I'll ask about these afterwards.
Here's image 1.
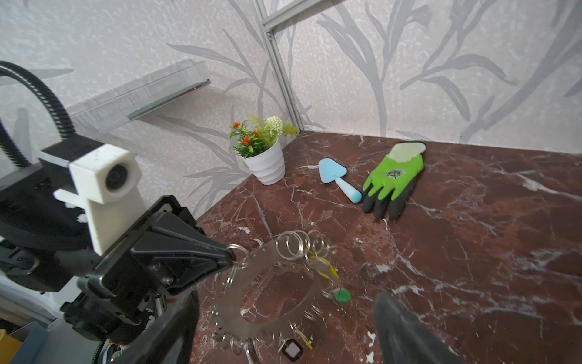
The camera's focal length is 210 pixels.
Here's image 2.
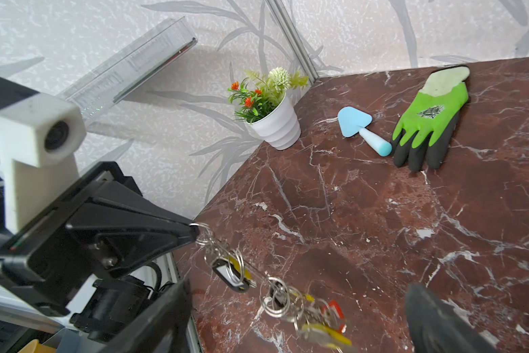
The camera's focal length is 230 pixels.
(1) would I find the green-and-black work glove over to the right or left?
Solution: right
